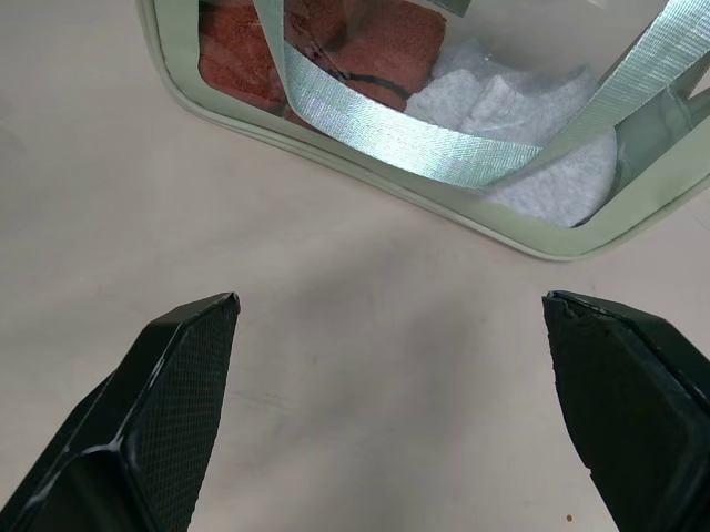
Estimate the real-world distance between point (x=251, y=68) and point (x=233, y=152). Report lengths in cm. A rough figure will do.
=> 4 cm
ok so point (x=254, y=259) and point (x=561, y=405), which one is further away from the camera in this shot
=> Point (x=254, y=259)
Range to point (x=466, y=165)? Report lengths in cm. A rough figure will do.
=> 17 cm
